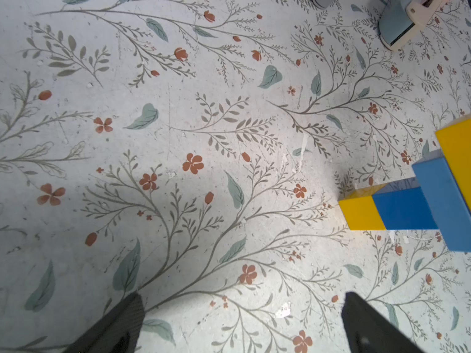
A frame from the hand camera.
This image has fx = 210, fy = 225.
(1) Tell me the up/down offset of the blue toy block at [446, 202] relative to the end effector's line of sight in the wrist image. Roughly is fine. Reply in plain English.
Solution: 15 mm up.
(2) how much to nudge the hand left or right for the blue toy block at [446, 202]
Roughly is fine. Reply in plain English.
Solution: Close to 137 mm to the right.
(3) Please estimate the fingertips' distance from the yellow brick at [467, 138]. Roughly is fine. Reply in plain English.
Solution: The gap is 152 mm.
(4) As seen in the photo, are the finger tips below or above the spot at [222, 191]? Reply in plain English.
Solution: In the photo, the finger tips are below the spot at [222, 191].
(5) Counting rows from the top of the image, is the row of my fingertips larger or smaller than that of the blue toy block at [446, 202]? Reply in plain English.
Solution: The row number is larger for the fingertips.
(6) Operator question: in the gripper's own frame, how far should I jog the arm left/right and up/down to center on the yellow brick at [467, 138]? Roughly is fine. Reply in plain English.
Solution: Go 130 mm to the right and 57 mm up.
